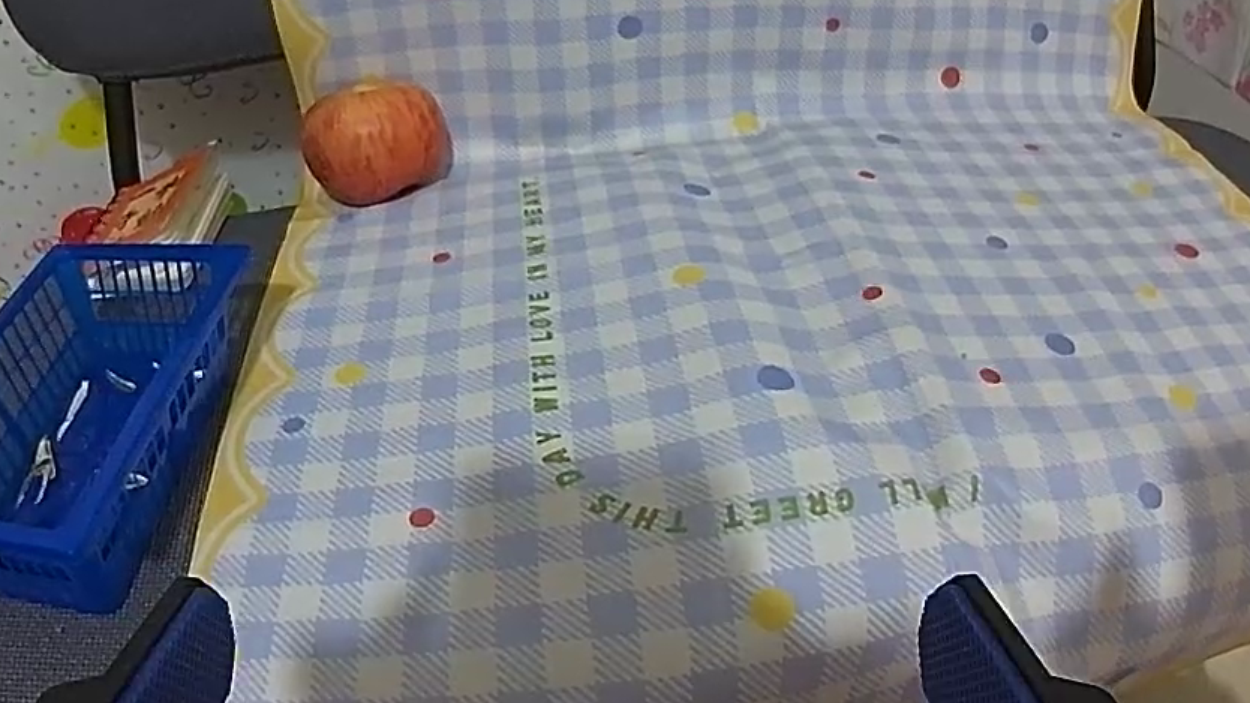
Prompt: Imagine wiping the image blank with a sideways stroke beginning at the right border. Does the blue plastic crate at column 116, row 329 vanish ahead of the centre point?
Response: no

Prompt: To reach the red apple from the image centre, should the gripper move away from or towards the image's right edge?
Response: away from

